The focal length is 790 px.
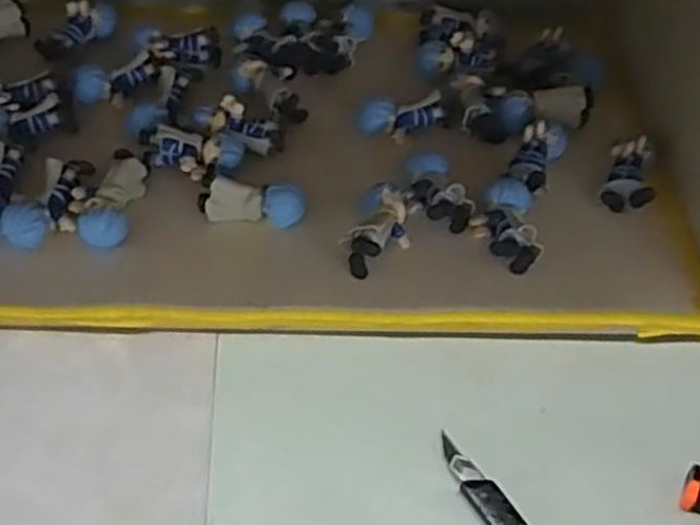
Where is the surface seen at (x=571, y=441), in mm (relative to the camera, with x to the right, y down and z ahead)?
(113, 91, 410)

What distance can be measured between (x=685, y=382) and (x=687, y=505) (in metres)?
0.075

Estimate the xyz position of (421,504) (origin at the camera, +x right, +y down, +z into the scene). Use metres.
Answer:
(0.034, 0.115, 0.381)

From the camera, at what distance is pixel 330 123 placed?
1.752 feet

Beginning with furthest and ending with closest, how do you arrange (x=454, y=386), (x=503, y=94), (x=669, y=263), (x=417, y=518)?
(x=503, y=94) → (x=669, y=263) → (x=454, y=386) → (x=417, y=518)

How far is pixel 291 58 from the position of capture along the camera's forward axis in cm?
56.3

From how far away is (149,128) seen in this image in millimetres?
483

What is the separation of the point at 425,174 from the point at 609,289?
0.421 ft

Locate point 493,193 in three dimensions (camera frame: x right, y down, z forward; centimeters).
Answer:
(8.6, -4.2, 47.9)

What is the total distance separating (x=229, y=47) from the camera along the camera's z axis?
56.6 centimetres

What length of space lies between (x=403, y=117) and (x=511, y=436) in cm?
22.8

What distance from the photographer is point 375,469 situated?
15.39 inches

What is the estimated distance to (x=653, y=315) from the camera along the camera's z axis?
1.478 feet

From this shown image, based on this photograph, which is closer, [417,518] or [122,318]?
[417,518]

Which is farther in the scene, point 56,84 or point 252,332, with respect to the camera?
point 56,84

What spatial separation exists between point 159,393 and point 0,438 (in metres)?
0.079

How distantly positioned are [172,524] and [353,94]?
0.320 m

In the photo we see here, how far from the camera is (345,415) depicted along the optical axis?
408mm

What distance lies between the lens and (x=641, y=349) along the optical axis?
1.466ft

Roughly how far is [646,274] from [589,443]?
0.118m

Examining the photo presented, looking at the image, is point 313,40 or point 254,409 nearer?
point 254,409

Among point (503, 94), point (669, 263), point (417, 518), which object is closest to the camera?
point (417, 518)

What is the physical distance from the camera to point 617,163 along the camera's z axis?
19.68 inches
